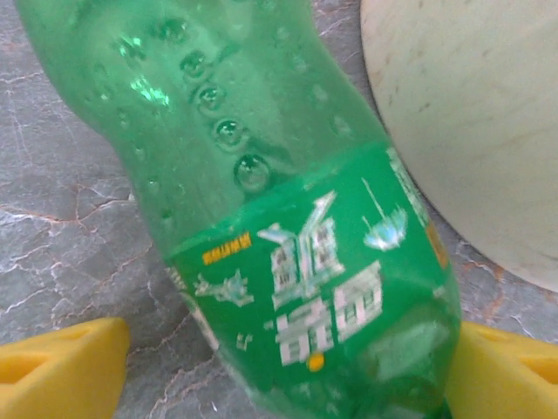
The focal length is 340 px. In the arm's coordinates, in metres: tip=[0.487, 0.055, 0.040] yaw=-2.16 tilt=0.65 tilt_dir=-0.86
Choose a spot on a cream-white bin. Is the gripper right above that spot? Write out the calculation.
Cream-white bin: pixel (471, 114)
Going straight down, the gripper lands at: (283, 335)
Offset right in the image ≈ 0.050 m
Offset up in the image ≈ 0.060 m
Image right, in the arm's axes = (cos(yaw), sin(yaw)) = (cos(-2.16), sin(-2.16)) = (-0.556, -0.831)
Image up, in the arm's axes = (-sin(yaw), cos(yaw)) = (0.831, -0.556)
Move = offset right × image right + offset up × image up = 0.050 × (-0.556, -0.831) + 0.060 × (0.831, -0.556) = (0.022, -0.075) m
Target = tip + move = (0.487, 0.055) + (0.022, -0.075) = (0.509, -0.020) m
Length of the move = √(0.022² + (-0.075)²) = 0.078 m
Lined up (within 0.02 m)? 0.078 ≥ 0.02, so no
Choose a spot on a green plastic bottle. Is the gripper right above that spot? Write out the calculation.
Green plastic bottle: pixel (288, 227)
Going straight down, the gripper lands at: (283, 335)
Offset right in the image ≈ -0.007 m
Offset up in the image ≈ 0.025 m
Image right, in the arm's axes = (cos(yaw), sin(yaw)) = (cos(-2.16), sin(-2.16)) = (-0.556, -0.831)
Image up, in the arm's axes = (-sin(yaw), cos(yaw)) = (0.831, -0.556)
Move = offset right × image right + offset up × image up = -0.007 × (-0.556, -0.831) + 0.025 × (0.831, -0.556) = (0.025, -0.008) m
Target = tip + move = (0.487, 0.055) + (0.025, -0.008) = (0.512, 0.047) m
Length of the move = √(0.025² + (-0.008)²) = 0.026 m
Lined up (within 0.02 m)? 0.026 ≥ 0.02, so no
